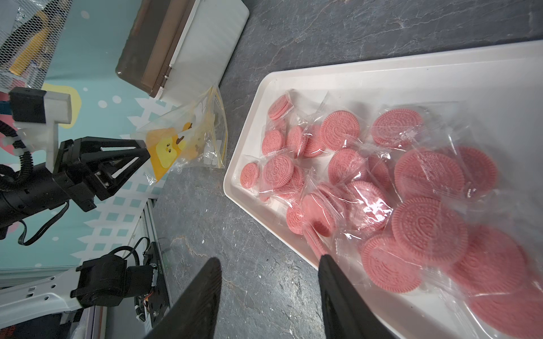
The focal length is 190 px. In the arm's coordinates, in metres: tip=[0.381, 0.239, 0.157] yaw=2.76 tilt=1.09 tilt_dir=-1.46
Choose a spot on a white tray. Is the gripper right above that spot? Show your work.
White tray: pixel (489, 78)
Spot straight below the gripper: (358, 266)
Offset right in the picture ~ 0.134 m
Offset up in the picture ~ 0.139 m
Picture right, in the arm's axes = (cos(yaw), sin(yaw)) = (cos(2.76), sin(2.76)) = (-0.928, 0.372)
Picture up, in the arm's axes = (-sin(yaw), cos(yaw)) = (-0.372, -0.928)
Move = offset right * picture right + offset up * picture up = 0.134 * (-0.928, 0.372) + 0.139 * (-0.372, -0.928) = (-0.176, -0.079) m
Target = tip + move = (0.381, 0.239) + (-0.176, -0.079) = (0.205, 0.160) m
Length of the move = sqrt((-0.176)**2 + (-0.079)**2) = 0.193 m
Lined up (within 0.02 m)? 0.193 >= 0.02, so no
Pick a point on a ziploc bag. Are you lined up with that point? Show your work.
Ziploc bag: pixel (181, 141)
Spot straight below the gripper: (358, 266)
Offset right in the picture ~ -0.249 m
Offset up in the picture ~ 0.186 m
Picture right, in the arm's axes = (cos(yaw), sin(yaw)) = (cos(2.76), sin(2.76)) = (-0.928, 0.372)
Picture up, in the arm's axes = (-sin(yaw), cos(yaw)) = (-0.372, -0.928)
Move = offset right * picture right + offset up * picture up = -0.249 * (-0.928, 0.372) + 0.186 * (-0.372, -0.928) = (0.162, -0.265) m
Target = tip + move = (0.381, 0.239) + (0.162, -0.265) = (0.543, -0.026) m
Length of the move = sqrt(0.162**2 + (-0.265)**2) = 0.311 m
Lined up (within 0.02 m)? 0.311 >= 0.02, so no
